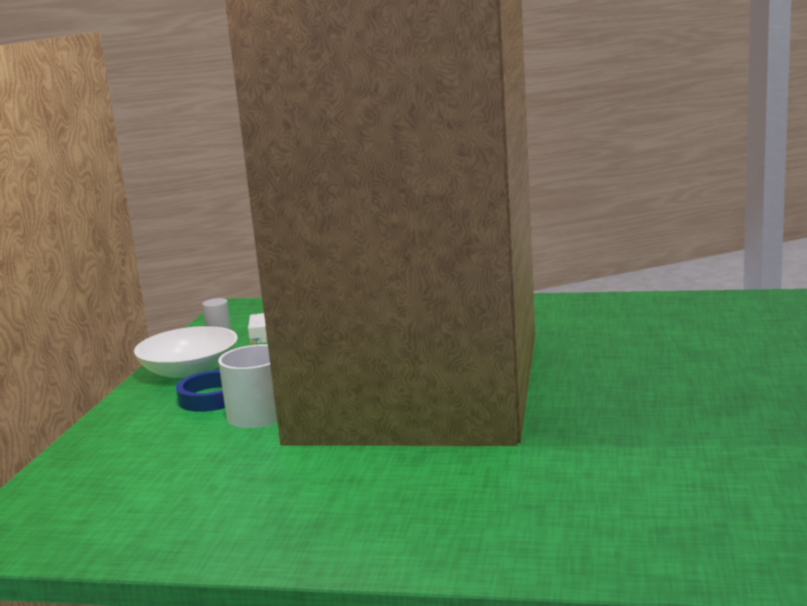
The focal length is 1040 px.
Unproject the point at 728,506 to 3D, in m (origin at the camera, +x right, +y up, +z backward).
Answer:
(0.338, -0.211, -1.076)

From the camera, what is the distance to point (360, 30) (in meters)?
1.124

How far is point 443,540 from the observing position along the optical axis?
1055 mm

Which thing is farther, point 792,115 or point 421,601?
point 792,115

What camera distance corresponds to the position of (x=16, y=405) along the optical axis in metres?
1.562

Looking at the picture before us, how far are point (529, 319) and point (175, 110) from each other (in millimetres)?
2807

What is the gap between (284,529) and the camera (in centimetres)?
110.2

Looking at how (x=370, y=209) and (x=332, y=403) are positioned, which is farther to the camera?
(x=332, y=403)

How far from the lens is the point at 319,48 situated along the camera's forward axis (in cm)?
113.8

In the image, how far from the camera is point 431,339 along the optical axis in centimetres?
122.3

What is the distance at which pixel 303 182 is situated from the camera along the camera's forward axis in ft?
3.899

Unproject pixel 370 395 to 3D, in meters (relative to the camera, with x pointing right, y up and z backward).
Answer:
(-0.041, -0.113, -1.259)

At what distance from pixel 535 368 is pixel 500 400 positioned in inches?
10.22

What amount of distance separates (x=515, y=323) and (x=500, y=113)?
0.806 ft

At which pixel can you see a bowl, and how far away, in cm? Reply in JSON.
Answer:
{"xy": [185, 349], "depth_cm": 163.4}

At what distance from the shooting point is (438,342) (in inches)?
48.12

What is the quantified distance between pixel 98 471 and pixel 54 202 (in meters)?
0.582
